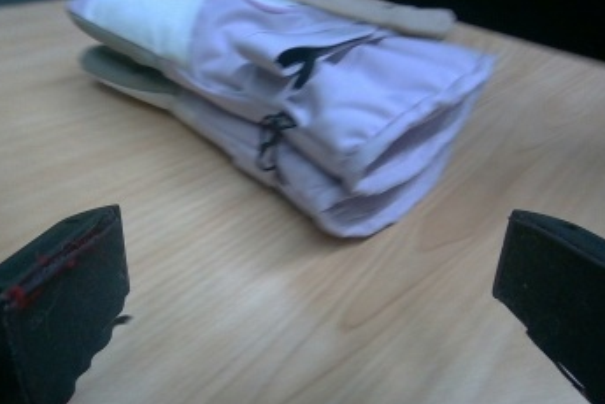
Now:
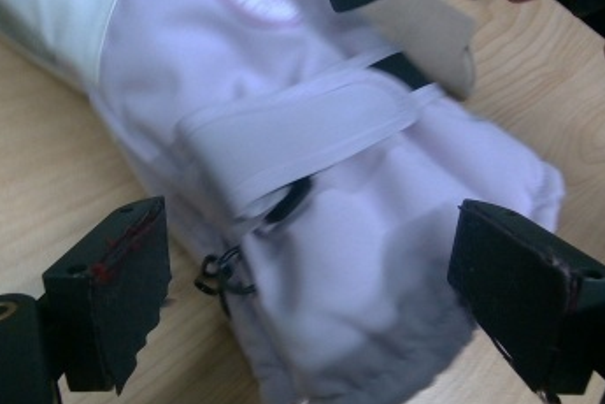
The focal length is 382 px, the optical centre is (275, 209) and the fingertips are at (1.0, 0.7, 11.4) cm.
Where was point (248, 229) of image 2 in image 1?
[284, 97]
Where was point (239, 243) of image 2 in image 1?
[283, 108]
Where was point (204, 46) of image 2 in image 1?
[244, 23]
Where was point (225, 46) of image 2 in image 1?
[256, 22]
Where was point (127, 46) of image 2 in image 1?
[202, 38]
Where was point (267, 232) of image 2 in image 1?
[298, 91]
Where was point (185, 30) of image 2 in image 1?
[233, 22]
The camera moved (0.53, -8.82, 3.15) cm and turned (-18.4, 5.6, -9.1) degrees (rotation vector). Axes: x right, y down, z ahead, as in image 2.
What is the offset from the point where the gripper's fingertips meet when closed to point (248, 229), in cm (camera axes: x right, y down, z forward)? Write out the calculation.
Match in image 1: (284, 97)
Lens distortion: small
Without the rotation = (284, 97) rotated by (18.4, -5.6, 9.1) degrees = (276, -55)
Parallax in y = -55 - 229 = -284 px
Pixels from centre = -55 - 209 = -264 px
Depth = (focal length * move down - pixels from centre * move ahead) / parallax = (382 * (-8.82) - (-264) * 3.15) / (-284) = (-3369.24 - (-831.6)) / (-284) = -2537.64 / (-284) = 8.9 cm
Right of the camera = (x - centre x) * depth / focal length = (248 - 275) * 8.9 / 382 = -0.6 cm
Down from the camera = (y - centre y) * depth / focal length = (229 - 209) * 8.9 / 382 = 0.5 cm
From the fingertips = (right, down, depth) - fingertips = (-0.6, 0.5, 8.9) - (1.0, 0.7, 11.4) = (-1.6, -0.2, -2.5) cm
Between the fingers? yes
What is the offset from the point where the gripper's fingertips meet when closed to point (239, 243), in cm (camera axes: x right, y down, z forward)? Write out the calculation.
Match in image 1: (283, 108)
Lens distortion: small
Without the rotation = (283, 108) rotated by (18.4, -5.6, 9.1) degrees = (273, -41)
Parallax in y = -41 - 243 = -284 px
Pixels from centre = -41 - 209 = -250 px
Depth = (focal length * move down - pixels from centre * move ahead) / parallax = (382 * (-8.82) - (-250) * 3.15) / (-284) = (-3369.24 - (-787.5)) / (-284) = -2581.74 / (-284) = 9.1 cm
Right of the camera = (x - centre x) * depth / focal length = (239 - 275) * 9.1 / 382 = -0.9 cm
Down from the camera = (y - centre y) * depth / focal length = (243 - 209) * 9.1 / 382 = 0.8 cm
From the fingertips = (right, down, depth) - fingertips = (-0.9, 0.8, 9.1) - (1.0, 0.7, 11.4) = (-1.9, 0.1, -2.3) cm
Between the fingers? yes
